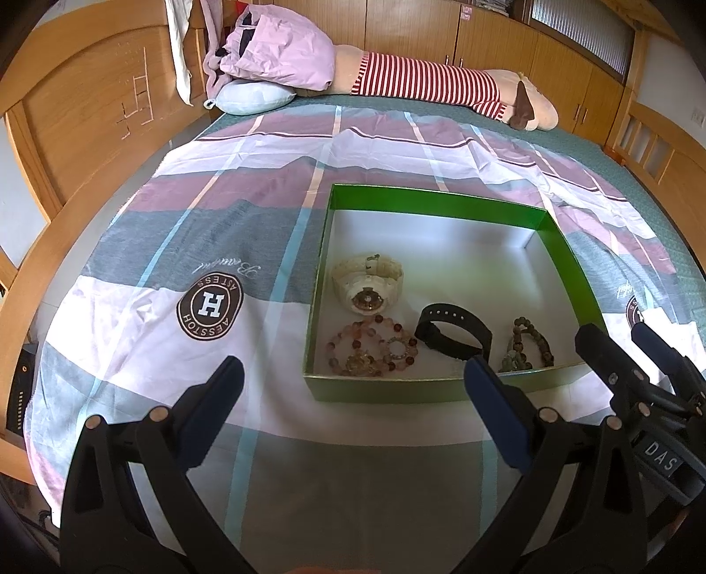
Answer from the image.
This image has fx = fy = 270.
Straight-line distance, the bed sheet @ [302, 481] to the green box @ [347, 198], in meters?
0.282 meters
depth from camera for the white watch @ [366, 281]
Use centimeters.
24.1 centimeters
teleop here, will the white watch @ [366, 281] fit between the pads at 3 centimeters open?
No
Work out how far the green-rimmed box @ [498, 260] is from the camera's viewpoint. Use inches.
12.6 inches
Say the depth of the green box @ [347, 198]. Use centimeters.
29.5 centimeters
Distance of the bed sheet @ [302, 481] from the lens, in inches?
6.7 inches
